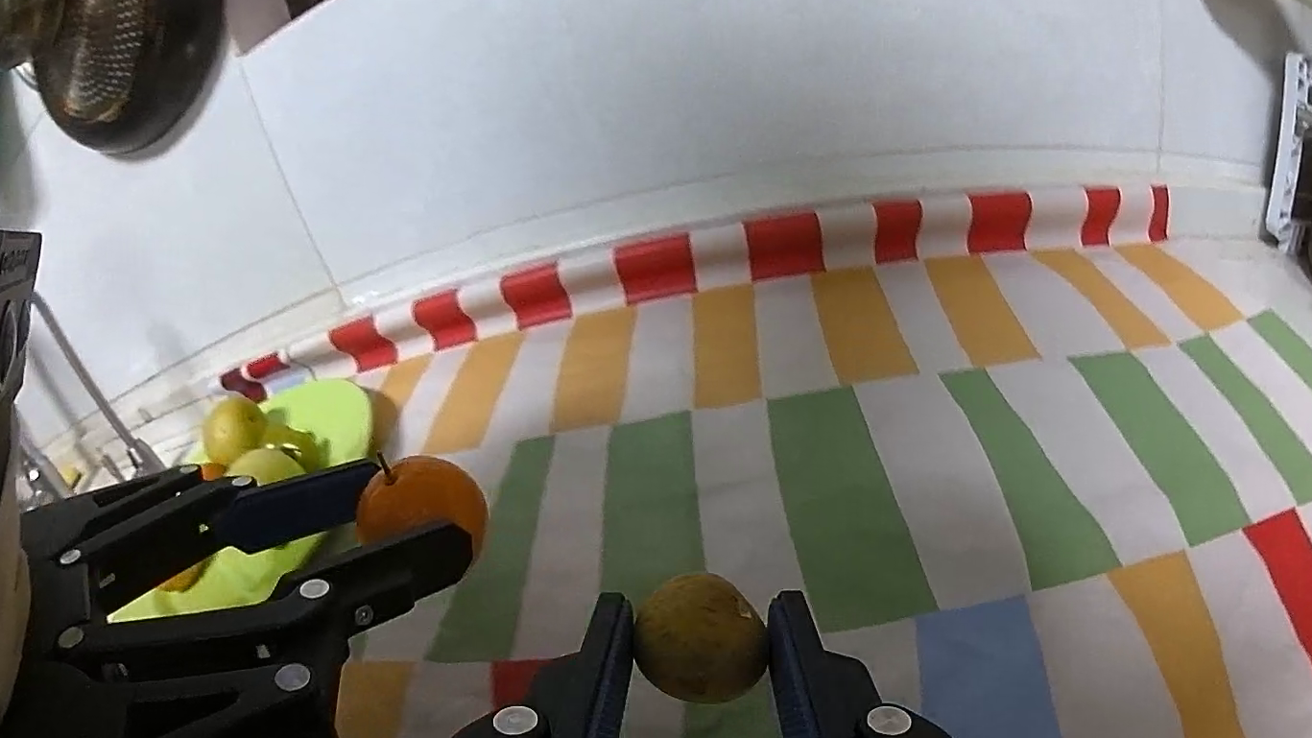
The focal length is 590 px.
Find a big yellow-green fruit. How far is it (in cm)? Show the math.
Location: (699, 640)
Edge pixels: (652, 594), (748, 689)
Size in the image = sqrt((748 - 652)**2 + (689 - 594)**2) = 135 px
Physical size ~ 2.7 cm
Depth = focal length * physical size / size in the image = 590 * 2.7 / 135 = 11.8 cm
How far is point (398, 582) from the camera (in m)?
0.122
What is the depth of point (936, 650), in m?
0.157
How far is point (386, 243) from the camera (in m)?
0.328
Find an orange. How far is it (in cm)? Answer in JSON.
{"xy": [411, 493], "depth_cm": 14.6}
